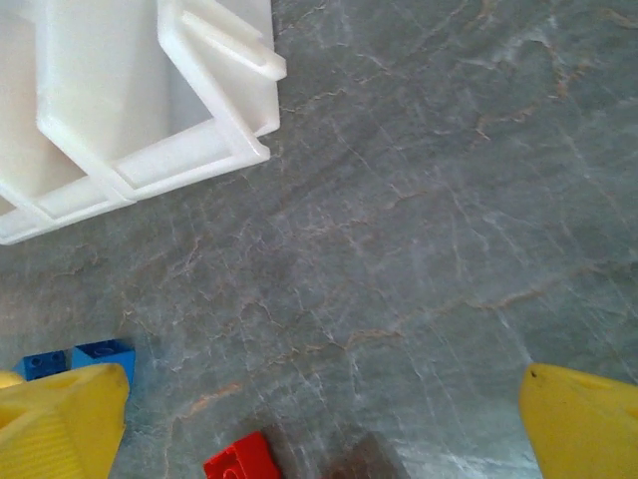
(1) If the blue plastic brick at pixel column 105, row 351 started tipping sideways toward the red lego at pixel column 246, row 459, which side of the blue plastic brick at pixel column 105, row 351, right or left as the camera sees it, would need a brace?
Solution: right
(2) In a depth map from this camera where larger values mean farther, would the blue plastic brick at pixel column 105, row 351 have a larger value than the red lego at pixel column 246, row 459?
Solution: yes
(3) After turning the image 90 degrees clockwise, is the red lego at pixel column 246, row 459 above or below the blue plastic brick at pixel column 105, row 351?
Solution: below
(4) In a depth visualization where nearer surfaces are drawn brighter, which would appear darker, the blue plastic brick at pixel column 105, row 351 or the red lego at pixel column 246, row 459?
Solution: the blue plastic brick
